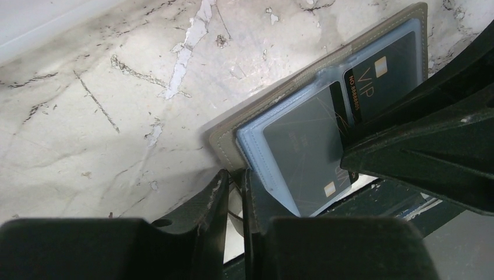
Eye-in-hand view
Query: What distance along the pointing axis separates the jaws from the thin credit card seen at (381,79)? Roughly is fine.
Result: Estimated 0.05 metres.
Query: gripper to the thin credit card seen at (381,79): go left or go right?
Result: Right, as far as I can tell.
